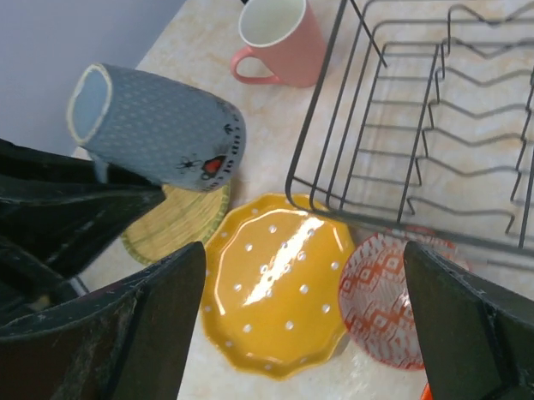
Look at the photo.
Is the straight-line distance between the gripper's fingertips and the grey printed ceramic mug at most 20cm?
yes

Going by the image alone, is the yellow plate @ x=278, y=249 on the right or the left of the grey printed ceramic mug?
right

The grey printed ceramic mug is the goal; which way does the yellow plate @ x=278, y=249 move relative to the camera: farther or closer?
closer

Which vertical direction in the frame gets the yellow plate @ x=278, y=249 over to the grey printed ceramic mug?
up

